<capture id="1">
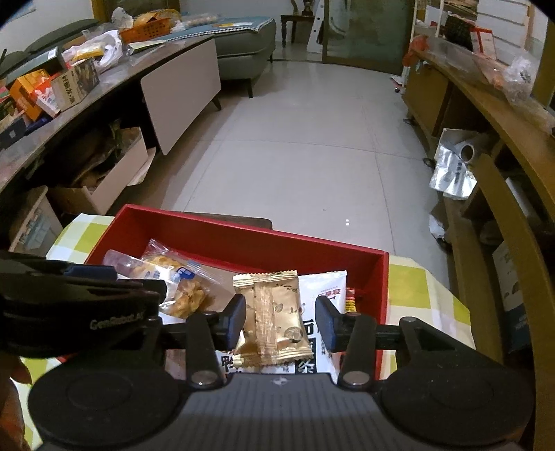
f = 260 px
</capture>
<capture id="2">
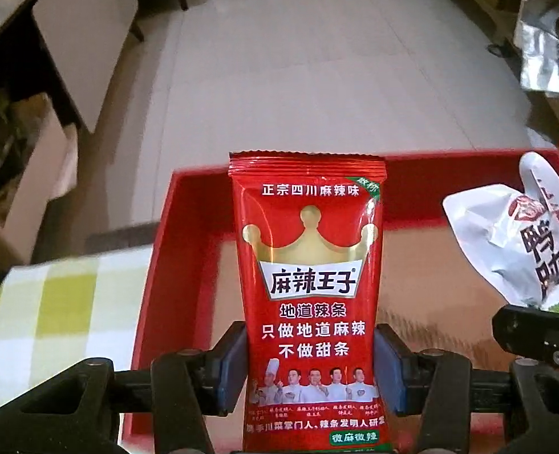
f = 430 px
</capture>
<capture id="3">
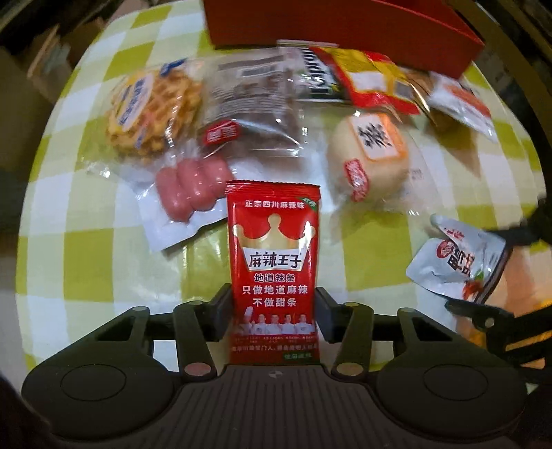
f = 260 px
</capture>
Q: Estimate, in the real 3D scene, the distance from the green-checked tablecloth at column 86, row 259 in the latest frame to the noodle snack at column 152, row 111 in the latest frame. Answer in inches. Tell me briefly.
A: About 4.7 inches apart.
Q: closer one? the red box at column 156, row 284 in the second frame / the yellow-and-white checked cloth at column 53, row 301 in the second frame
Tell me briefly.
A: Looks like the red box.
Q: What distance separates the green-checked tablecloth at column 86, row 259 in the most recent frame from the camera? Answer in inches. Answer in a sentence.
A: The green-checked tablecloth at column 86, row 259 in the most recent frame sits about 6.2 inches away.
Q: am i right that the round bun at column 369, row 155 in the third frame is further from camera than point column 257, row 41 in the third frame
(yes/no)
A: No
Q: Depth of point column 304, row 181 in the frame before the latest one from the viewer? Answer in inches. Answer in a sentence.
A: It's about 5.7 inches away.
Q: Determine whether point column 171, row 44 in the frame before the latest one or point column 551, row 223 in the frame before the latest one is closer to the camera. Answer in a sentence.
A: Point column 551, row 223 in the frame before the latest one is closest.
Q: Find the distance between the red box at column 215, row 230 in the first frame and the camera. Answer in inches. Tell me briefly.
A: About 9.5 inches from the camera.
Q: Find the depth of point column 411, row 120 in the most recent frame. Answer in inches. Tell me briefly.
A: Around 7.5 inches.
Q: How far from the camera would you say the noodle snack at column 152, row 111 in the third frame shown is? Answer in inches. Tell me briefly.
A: Somewhere near 5.9 inches.
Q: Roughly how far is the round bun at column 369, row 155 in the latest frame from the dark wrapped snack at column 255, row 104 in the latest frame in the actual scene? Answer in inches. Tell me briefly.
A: Somewhere around 3.1 inches.
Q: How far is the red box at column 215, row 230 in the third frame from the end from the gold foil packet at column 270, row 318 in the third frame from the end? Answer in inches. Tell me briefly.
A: approx 4.4 inches
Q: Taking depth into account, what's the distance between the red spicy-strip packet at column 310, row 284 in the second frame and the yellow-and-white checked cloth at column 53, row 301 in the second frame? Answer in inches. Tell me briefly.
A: About 10.5 inches.
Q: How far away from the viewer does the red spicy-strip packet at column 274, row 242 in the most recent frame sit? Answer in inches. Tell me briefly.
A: Around 5.5 inches.
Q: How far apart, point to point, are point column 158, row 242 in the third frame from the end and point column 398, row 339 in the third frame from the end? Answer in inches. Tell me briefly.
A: approx 10.3 inches
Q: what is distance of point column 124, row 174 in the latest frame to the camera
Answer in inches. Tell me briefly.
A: About 6.7 inches from the camera.
